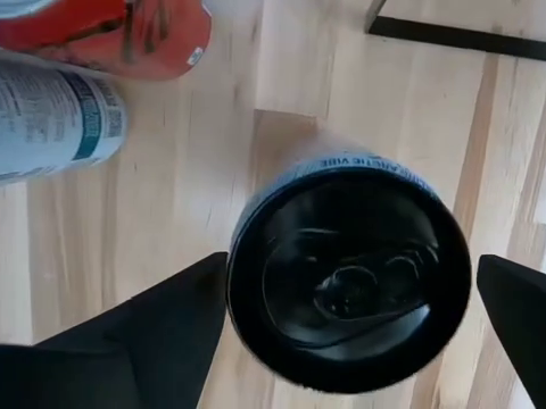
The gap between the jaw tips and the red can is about 11 centimetres.
